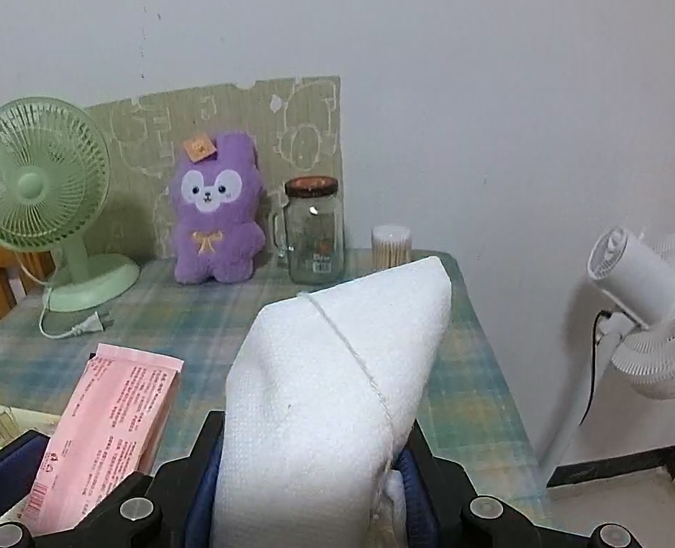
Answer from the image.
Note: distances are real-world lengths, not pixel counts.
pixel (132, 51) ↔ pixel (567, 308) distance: 88 centimetres
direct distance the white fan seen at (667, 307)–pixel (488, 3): 52 centimetres
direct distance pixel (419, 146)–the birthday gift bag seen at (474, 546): Birthday gift bag not found
